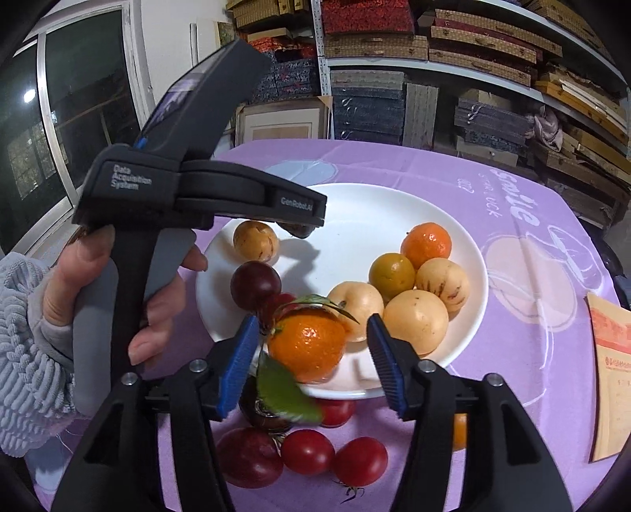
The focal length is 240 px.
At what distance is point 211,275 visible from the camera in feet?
0.676

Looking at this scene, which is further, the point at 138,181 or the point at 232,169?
the point at 232,169

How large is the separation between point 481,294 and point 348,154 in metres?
0.443

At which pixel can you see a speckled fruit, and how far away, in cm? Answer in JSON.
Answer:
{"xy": [255, 240], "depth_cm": 21.5}

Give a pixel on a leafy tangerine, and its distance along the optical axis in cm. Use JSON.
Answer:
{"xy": [308, 347], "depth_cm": 12.4}

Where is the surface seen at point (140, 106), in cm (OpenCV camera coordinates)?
(-94.7, -84.9, 88.9)

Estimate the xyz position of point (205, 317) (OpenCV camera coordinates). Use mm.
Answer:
(-77, 42, 161)

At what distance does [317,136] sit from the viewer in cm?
120.5

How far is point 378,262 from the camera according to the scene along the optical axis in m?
0.184

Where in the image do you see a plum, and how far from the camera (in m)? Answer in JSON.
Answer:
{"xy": [255, 284], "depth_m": 0.176}

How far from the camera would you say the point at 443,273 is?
14.9cm

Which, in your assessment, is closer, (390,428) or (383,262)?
(390,428)

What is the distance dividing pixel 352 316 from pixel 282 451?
0.307ft

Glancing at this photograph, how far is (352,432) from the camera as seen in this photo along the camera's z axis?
0.127 meters

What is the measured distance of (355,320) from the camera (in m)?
0.143

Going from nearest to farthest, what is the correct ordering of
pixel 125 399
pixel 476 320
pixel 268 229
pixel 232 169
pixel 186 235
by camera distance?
1. pixel 125 399
2. pixel 232 169
3. pixel 186 235
4. pixel 476 320
5. pixel 268 229

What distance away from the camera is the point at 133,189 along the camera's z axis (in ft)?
0.209

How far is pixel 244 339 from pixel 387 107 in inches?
52.38

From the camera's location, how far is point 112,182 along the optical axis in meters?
0.057

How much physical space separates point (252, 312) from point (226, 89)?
156mm
